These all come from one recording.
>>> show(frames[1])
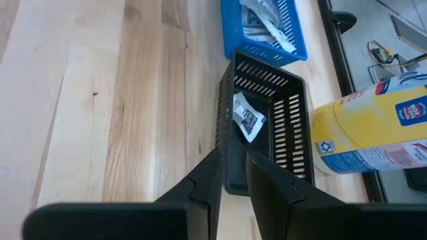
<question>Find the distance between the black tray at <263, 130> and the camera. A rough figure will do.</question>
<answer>292 mm</answer>
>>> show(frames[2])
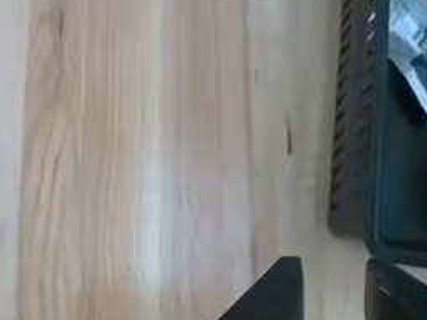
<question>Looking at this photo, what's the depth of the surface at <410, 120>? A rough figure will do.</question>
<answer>227 mm</answer>
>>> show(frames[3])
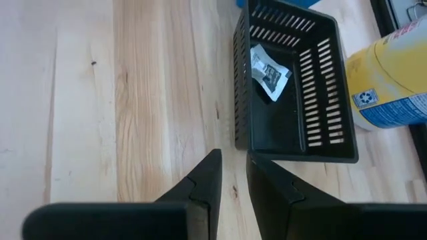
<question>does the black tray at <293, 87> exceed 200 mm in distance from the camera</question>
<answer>yes</answer>
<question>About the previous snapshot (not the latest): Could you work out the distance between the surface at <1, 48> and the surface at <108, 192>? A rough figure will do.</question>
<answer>58 mm</answer>
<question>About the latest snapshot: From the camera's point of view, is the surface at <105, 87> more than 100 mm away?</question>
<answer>yes</answer>
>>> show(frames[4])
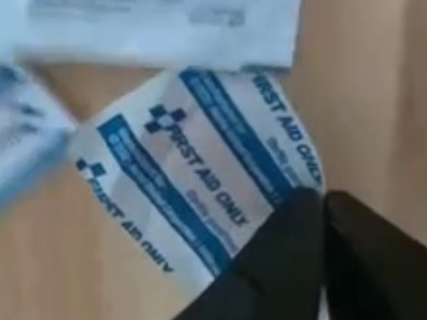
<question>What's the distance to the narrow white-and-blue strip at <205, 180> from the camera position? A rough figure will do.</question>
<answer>116 mm</answer>
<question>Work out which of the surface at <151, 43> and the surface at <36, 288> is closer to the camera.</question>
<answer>the surface at <151, 43></answer>
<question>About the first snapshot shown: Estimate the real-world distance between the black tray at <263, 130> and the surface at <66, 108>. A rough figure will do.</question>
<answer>223 mm</answer>
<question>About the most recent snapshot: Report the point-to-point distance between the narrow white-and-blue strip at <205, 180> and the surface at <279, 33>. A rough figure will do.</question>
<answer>31 mm</answer>
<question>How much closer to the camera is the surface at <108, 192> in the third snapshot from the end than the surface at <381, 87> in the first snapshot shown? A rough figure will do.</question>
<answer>62 mm</answer>
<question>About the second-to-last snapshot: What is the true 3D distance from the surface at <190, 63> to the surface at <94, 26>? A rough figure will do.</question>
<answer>90 mm</answer>
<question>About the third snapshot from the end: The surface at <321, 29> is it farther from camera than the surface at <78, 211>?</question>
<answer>yes</answer>
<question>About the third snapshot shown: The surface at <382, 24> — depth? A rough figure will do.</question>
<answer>354 mm</answer>
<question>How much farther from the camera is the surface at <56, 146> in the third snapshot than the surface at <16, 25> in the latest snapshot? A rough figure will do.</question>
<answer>52 mm</answer>
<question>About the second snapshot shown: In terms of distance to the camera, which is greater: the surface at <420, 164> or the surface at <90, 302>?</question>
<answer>the surface at <420, 164></answer>
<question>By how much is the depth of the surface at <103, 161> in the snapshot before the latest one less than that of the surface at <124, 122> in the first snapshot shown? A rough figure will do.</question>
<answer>43 mm</answer>
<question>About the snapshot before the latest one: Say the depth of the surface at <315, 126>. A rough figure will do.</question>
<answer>233 mm</answer>
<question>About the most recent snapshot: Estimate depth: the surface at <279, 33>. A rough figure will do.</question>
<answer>103 mm</answer>
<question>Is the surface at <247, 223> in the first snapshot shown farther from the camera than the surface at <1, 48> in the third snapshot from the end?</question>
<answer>yes</answer>
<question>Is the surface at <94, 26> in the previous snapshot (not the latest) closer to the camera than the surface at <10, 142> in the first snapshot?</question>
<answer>no</answer>
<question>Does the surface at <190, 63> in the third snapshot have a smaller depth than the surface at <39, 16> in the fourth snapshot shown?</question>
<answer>no</answer>
